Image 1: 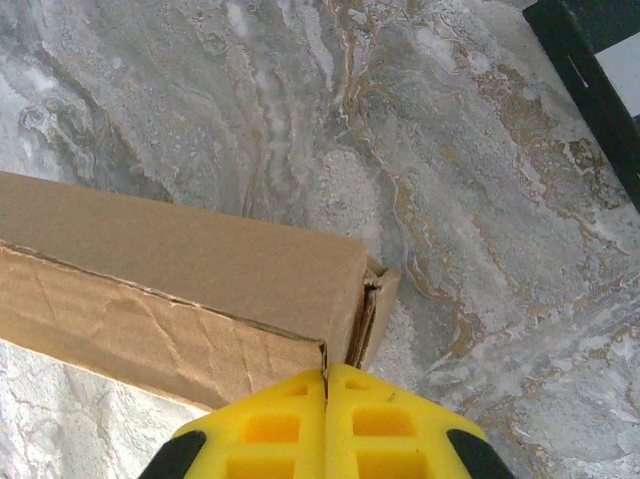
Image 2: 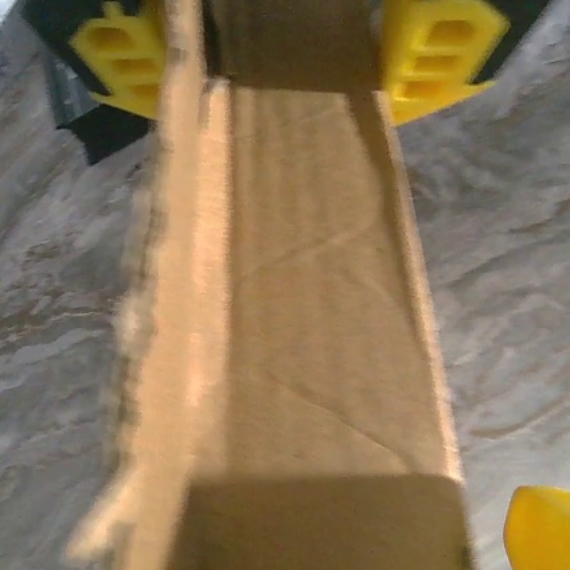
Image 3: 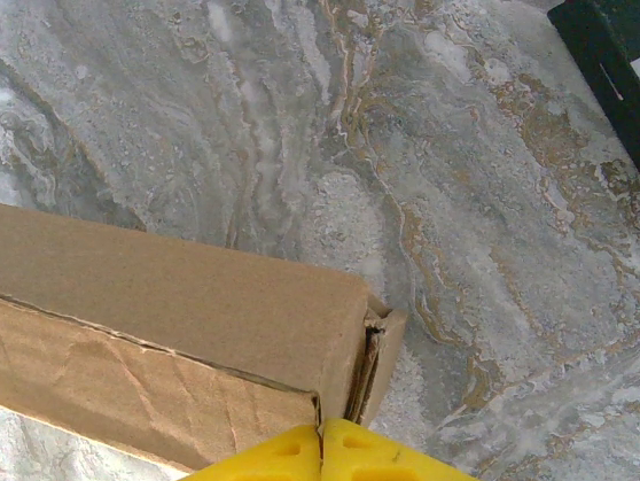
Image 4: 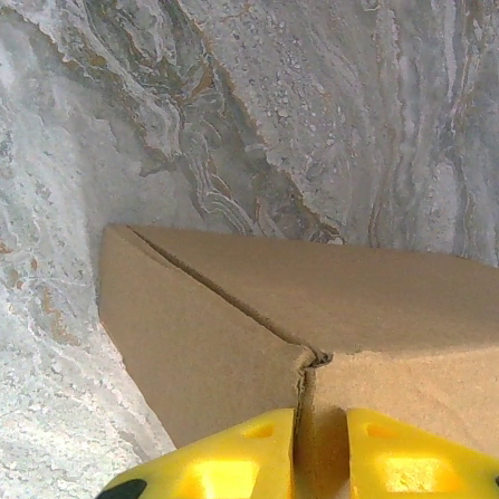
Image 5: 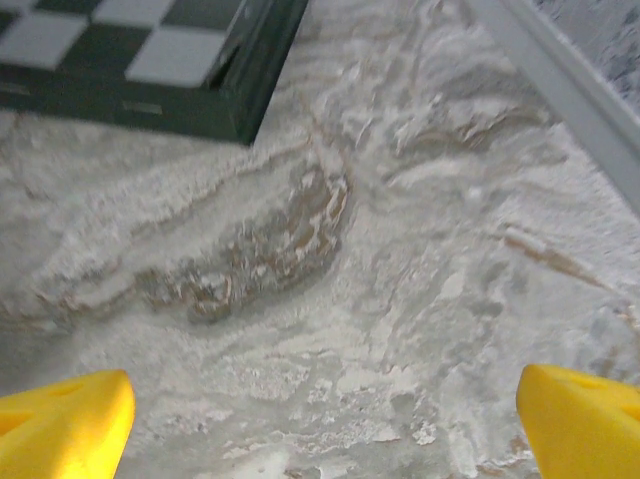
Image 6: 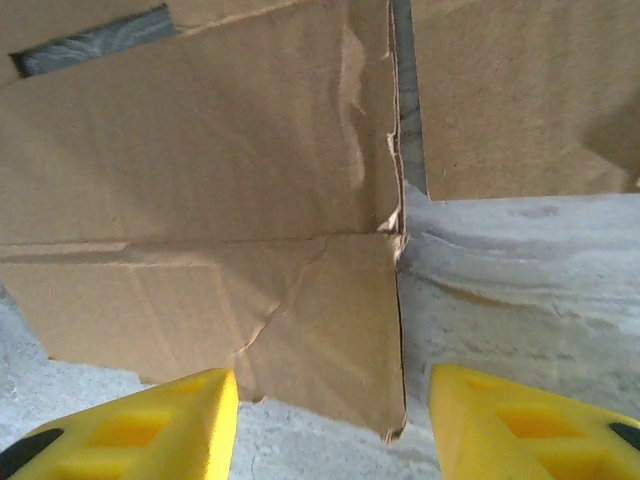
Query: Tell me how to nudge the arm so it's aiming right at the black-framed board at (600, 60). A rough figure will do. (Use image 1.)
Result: right by 0.15 m / up by 0.07 m
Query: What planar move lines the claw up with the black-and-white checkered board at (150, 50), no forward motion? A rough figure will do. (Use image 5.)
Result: left by 0.09 m / up by 0.08 m
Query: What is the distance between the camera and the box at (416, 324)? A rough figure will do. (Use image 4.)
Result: 0.13 m
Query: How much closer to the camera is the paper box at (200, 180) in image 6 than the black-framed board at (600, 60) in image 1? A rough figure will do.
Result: 0.10 m
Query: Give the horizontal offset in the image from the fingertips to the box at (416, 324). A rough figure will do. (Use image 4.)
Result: right by 0.03 m
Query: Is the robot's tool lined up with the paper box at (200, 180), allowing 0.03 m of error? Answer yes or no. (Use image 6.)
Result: no
